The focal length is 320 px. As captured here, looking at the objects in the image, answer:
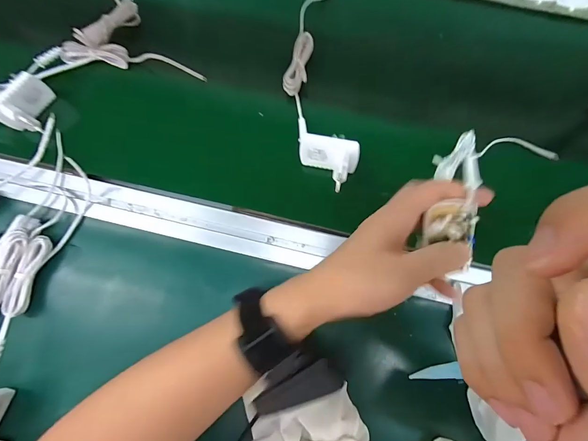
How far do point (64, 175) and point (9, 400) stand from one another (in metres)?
0.223

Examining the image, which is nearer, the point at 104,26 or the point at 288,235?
the point at 288,235

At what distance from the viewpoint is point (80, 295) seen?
1.088 ft

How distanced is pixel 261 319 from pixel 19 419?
27.5cm

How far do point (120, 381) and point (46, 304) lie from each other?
0.162 m

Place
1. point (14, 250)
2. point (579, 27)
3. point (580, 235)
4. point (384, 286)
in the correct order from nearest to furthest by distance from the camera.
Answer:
point (580, 235) < point (384, 286) < point (14, 250) < point (579, 27)

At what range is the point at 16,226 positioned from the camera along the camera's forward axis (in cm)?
33.1

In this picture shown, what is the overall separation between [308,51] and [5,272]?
1.281 feet

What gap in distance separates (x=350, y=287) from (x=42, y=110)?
0.418m

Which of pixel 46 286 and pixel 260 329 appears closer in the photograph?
pixel 260 329

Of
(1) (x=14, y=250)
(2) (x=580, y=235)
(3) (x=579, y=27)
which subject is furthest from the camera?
(3) (x=579, y=27)

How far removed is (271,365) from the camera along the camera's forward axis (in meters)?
0.230

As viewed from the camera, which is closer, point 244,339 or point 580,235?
point 580,235

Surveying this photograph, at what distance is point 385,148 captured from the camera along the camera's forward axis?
413mm

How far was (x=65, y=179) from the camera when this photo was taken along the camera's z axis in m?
0.369

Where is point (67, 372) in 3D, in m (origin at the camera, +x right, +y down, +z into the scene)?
(-0.219, 0.148, 0.327)

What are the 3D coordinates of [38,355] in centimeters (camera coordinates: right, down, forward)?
(-24.4, 13.0, 32.4)

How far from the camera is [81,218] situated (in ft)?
1.149

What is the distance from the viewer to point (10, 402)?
0.312m

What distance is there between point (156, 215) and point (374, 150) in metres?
0.276

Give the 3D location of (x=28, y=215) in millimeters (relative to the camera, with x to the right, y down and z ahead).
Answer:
(-270, -5, 345)

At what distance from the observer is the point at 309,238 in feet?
1.085

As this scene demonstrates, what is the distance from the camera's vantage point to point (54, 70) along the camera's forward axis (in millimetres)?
393
